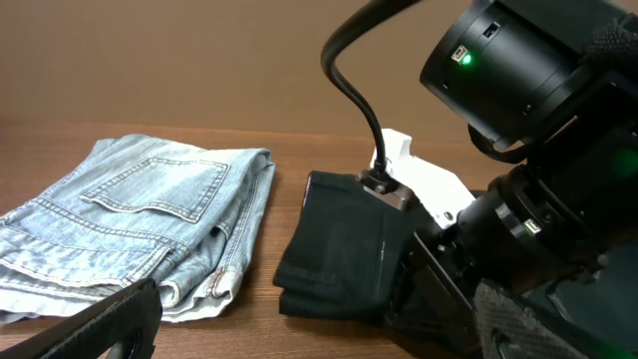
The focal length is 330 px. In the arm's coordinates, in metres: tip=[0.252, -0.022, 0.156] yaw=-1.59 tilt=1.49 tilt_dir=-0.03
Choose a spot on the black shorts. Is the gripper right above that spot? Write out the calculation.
Black shorts: at (338, 248)
Spot straight below the gripper: below the picture
Error right in the picture ≈ 0.035 m
Error up in the picture ≈ 0.186 m
Picture right, in the arm's axes = (cos(yaw), sin(yaw)) = (cos(-1.59), sin(-1.59)) = (-0.019, -1.000)
Picture up, in the arm's axes = (-sin(yaw), cos(yaw)) = (1.000, -0.019)
Move = error right × picture right + error up × picture up = 0.035 × (-0.019, -1.000) + 0.186 × (1.000, -0.019) = (0.185, -0.039) m
Target = tip + move = (0.252, -0.022) + (0.185, -0.039) = (0.437, -0.061) m
Length of the move = √(0.185² + (-0.039)²) = 0.189 m
Lined up (within 0.02 m)? 0.189 ≥ 0.02, so no
